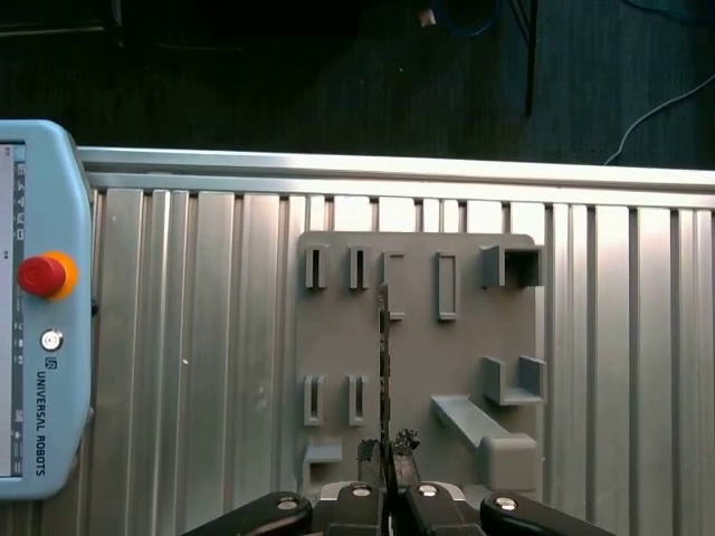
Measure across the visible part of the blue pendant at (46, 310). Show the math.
Physical size ≈ 28.9 cm
Edges: (46, 121), (46, 497)
Size in pixels = 497 − 121 = 376 px
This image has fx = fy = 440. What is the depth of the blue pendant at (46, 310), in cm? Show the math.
Depth = focal length × physical size / size in pixels = 440 × 28.9 / 376 = 33.8 cm
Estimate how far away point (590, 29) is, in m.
1.24
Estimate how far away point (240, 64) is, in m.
1.16
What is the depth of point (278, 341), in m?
0.38
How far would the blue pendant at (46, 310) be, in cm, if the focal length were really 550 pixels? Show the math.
Depth = focal length × physical size / size in pixels = 550 × 28.9 / 376 = 42.3 cm
